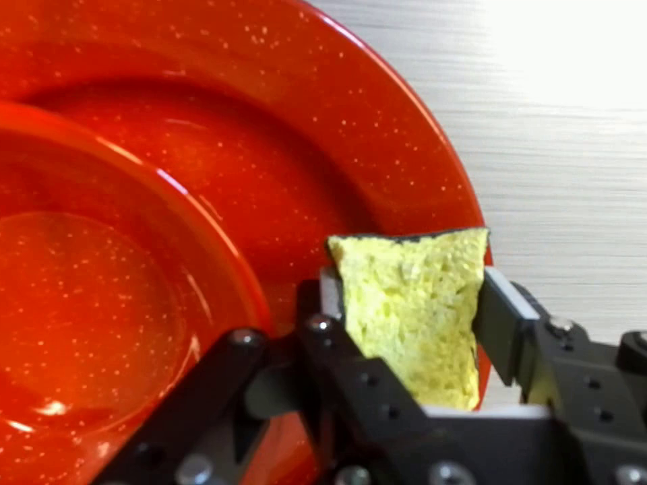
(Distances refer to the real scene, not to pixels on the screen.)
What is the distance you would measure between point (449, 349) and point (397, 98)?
0.267ft

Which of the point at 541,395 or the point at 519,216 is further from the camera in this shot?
the point at 519,216

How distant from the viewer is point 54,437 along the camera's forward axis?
0.189 m

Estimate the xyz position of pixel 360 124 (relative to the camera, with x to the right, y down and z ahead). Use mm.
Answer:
(12, -39, 163)

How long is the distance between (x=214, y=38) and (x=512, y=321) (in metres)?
0.122

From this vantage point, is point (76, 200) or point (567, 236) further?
point (567, 236)

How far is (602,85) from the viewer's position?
19.6 cm

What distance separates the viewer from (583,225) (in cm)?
20.8

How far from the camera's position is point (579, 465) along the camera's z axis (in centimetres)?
7.7

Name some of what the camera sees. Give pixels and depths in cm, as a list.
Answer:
- yellow-green sponge (415, 343): 15.4 cm

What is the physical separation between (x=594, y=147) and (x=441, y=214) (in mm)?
80

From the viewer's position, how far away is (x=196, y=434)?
8.9cm

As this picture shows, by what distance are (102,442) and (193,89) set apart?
139mm

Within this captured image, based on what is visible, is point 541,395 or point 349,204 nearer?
point 541,395

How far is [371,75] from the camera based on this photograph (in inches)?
6.13

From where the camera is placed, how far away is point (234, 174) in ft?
0.572

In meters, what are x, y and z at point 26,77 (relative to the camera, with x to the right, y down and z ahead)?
(-0.092, -0.051, 0.152)

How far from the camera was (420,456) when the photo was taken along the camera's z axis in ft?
0.252
